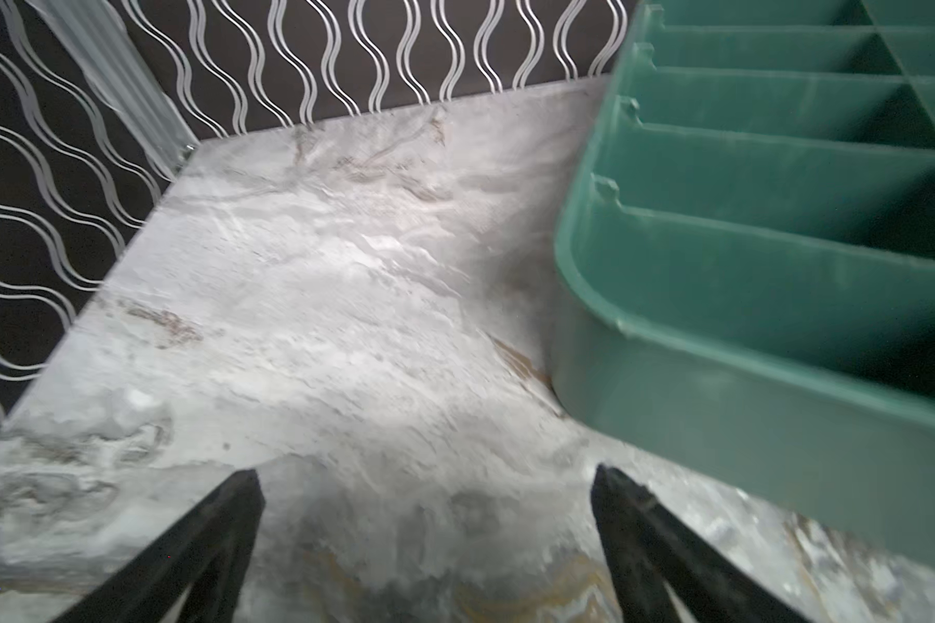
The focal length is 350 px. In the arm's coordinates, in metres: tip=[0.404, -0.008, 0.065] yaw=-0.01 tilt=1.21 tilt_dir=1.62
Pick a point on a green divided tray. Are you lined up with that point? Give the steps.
Green divided tray: pixel (746, 241)
Spot straight below the gripper: (445, 537)
Gap right in the image ≈ 0.110 m
Gap up in the image ≈ 0.064 m
Image right, in the arm's axes = (cos(yaw), sin(yaw)) = (cos(-0.01), sin(-0.01)) = (1.000, -0.010)
Image up, in the arm's axes = (-sin(yaw), cos(yaw)) = (0.010, 1.000)
Move = gap right × image right + gap up × image up = 0.110 × (1.000, -0.010) + 0.064 × (0.010, 1.000) = (0.111, 0.063) m
New position = tip + move = (0.404, -0.008) + (0.111, 0.063) = (0.515, 0.055) m
Distance to move = √(0.111² + 0.063²) = 0.128 m
Lined up (within 0.02 m)? 0.128 ≥ 0.02, so no
